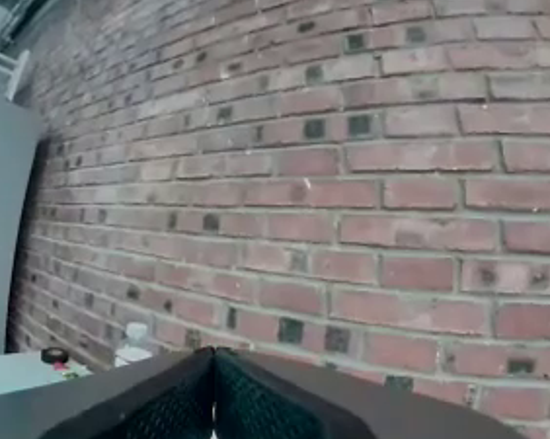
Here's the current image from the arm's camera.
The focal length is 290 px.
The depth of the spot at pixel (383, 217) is forty-six centimetres.
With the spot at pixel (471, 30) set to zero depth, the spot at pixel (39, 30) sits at eighty-four centimetres.
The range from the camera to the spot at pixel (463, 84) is forty-three centimetres.
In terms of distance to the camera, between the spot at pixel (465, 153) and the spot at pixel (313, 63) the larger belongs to the spot at pixel (313, 63).
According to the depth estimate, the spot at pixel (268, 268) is fifty-one centimetres from the camera.
